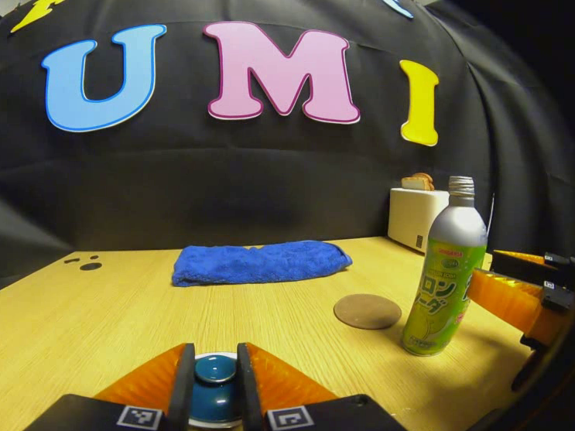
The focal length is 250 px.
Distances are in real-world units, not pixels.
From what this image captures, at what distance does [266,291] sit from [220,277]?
8.6cm

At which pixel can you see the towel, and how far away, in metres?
(259,261), 0.451 metres

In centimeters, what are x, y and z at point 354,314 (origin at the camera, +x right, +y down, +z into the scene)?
(9.5, 14.0, 29.3)

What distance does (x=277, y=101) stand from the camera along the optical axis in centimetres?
48.9

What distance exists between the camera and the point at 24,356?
10.3 centimetres

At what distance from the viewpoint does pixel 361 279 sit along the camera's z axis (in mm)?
418

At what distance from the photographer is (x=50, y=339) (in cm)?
15.2

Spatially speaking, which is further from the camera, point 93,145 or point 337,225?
point 337,225

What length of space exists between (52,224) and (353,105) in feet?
2.75

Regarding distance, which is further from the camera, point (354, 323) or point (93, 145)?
point (93, 145)

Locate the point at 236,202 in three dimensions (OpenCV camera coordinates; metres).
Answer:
(-0.115, -0.035, 0.553)

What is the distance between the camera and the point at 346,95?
1.701ft

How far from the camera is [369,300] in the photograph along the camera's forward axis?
0.33 m

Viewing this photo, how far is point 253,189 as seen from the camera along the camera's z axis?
0.55 meters

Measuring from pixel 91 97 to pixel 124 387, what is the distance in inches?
24.09

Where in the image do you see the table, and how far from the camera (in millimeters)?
[70,322], 201 millimeters

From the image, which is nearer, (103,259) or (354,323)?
(354,323)

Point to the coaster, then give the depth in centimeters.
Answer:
(367, 311), 30.1 centimeters

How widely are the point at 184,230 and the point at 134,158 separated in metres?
0.23

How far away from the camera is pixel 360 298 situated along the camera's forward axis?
343 mm

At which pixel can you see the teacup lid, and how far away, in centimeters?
[215,391], 8.8 centimeters
